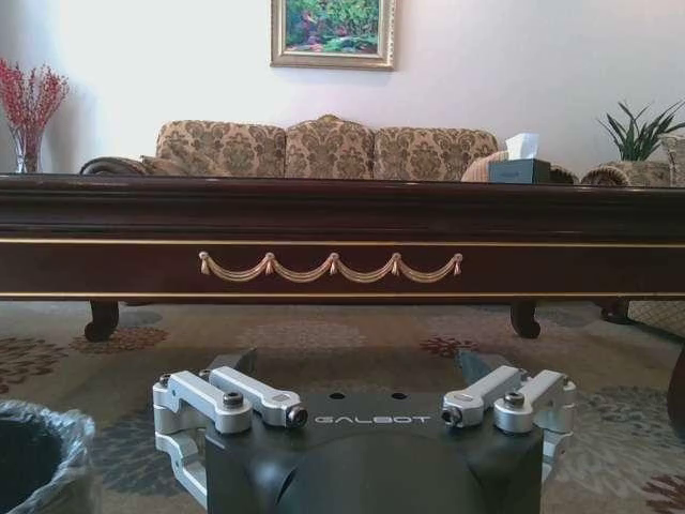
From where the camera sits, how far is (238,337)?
4.800 ft

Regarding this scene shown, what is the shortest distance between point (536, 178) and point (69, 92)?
2.812 meters

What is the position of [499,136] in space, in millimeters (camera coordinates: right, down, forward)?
(1077, -823, 2783)

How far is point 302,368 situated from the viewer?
3.924 feet

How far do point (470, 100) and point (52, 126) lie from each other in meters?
2.681

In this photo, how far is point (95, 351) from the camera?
1.307 metres

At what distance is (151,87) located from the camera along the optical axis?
263.1 centimetres

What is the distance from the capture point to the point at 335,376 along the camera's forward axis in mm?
1147

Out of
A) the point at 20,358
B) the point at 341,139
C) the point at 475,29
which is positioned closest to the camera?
the point at 20,358

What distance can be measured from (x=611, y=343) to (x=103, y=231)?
1.580 m

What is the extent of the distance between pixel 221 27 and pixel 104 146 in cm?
105.6

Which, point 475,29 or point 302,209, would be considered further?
point 475,29

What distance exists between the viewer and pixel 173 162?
2.001m

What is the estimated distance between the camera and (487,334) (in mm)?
1545

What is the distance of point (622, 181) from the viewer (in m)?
1.614

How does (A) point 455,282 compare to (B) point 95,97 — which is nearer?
(A) point 455,282

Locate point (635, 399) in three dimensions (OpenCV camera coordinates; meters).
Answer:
(0.732, 0.345, 1.021)

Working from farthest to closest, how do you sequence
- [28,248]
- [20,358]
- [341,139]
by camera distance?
[341,139] → [20,358] → [28,248]

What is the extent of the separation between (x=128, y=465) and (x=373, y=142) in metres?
2.148

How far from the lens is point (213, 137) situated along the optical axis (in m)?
2.416

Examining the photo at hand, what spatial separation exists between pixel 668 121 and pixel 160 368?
3047 mm

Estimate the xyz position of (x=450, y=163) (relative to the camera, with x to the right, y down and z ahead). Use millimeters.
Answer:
(660, -568, 2461)

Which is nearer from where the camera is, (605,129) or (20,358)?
(20,358)
